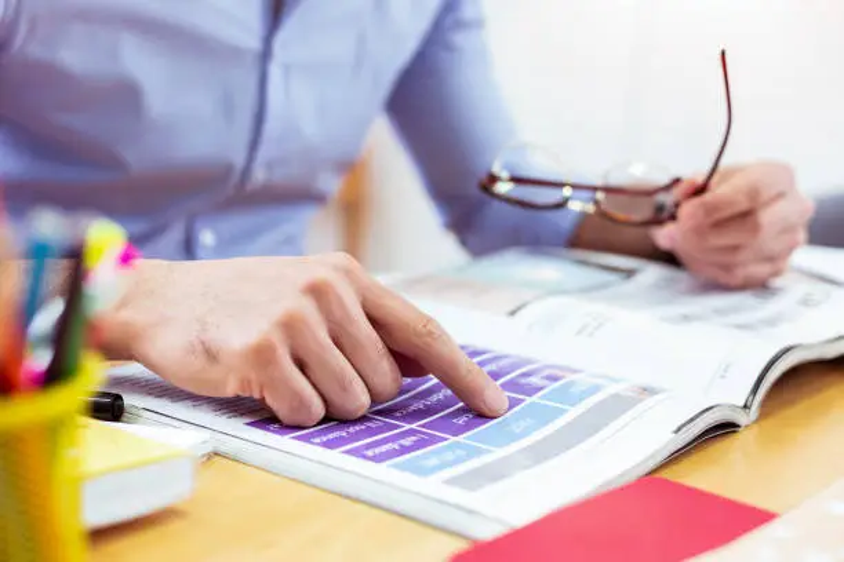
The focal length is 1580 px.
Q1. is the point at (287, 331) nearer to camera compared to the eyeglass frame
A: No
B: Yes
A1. B: Yes

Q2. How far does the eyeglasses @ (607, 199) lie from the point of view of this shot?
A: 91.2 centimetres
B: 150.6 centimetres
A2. A: 91.2 centimetres

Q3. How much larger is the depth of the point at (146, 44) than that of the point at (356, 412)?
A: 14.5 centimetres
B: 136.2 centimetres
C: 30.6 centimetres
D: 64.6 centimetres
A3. C: 30.6 centimetres

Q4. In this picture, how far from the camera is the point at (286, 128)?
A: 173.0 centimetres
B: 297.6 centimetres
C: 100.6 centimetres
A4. C: 100.6 centimetres

